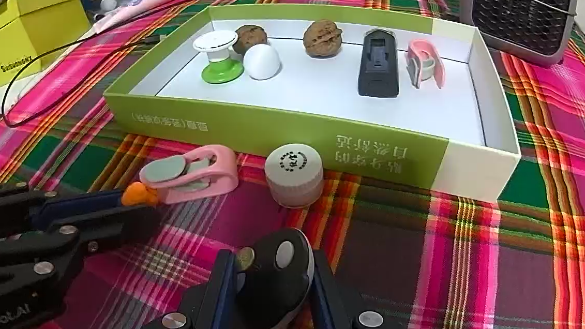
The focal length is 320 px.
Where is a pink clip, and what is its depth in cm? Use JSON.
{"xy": [222, 172], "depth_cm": 14.8}
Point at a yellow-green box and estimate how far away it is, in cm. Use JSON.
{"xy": [32, 22], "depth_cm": 31.9}
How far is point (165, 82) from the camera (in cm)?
23.8
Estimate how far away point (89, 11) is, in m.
0.498
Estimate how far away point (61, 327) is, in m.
0.122
